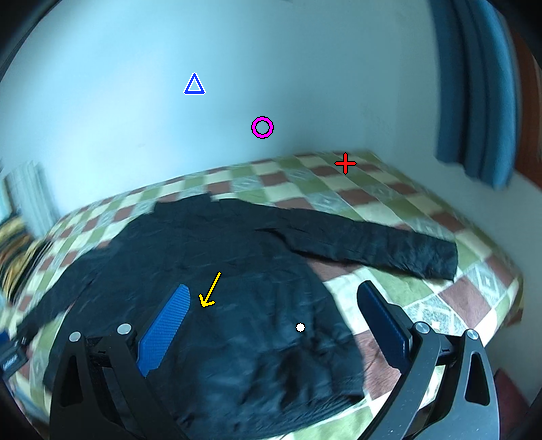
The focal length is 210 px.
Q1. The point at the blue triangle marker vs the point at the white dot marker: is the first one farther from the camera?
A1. Yes

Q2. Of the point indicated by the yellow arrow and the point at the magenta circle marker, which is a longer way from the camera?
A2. The point at the magenta circle marker

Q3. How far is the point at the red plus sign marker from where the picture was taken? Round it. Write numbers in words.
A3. Thirty-five inches

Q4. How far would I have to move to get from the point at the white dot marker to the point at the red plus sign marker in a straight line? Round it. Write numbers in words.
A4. Thirty-two inches

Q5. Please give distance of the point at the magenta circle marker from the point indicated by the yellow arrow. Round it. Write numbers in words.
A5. Thirty-two inches

